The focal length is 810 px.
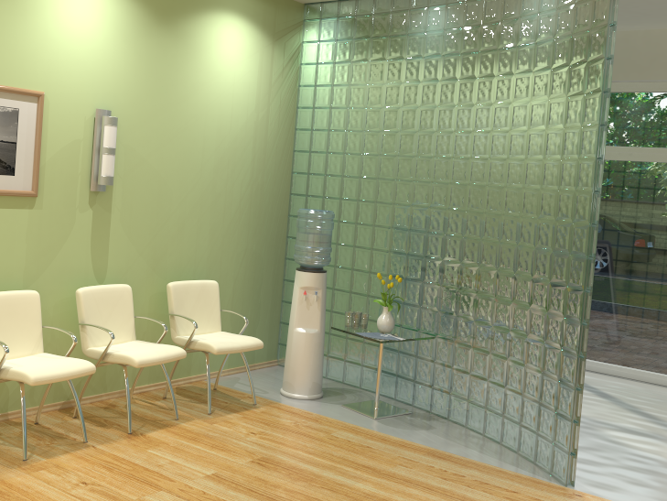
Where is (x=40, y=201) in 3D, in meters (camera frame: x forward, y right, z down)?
(5.40, -1.96, -0.33)

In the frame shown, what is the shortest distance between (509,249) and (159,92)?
285 centimetres

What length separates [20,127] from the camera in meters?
5.21

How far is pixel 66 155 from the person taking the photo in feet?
18.1

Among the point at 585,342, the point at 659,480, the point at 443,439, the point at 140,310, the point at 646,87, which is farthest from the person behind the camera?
the point at 646,87

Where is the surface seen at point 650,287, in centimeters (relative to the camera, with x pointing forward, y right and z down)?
(821, 317, 36)

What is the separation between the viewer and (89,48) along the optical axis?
556 centimetres

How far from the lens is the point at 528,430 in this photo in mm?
5475

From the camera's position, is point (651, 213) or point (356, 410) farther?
point (651, 213)

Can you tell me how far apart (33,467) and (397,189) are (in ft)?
11.5

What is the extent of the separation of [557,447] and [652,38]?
4724mm

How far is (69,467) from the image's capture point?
4.65 metres

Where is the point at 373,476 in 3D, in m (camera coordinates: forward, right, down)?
(4.93, 0.24, 1.35)

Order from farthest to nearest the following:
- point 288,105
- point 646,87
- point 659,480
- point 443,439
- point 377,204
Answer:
point 646,87
point 288,105
point 377,204
point 443,439
point 659,480

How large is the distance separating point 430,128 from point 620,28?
295 centimetres

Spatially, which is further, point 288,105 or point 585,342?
point 288,105

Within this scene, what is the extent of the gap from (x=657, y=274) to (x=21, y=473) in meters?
6.23

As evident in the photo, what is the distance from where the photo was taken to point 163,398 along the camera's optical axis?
20.3ft

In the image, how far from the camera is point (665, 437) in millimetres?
6308

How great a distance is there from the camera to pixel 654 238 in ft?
26.8

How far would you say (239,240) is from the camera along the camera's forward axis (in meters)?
7.02

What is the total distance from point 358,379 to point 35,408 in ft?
8.78

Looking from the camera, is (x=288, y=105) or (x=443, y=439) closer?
(x=443, y=439)
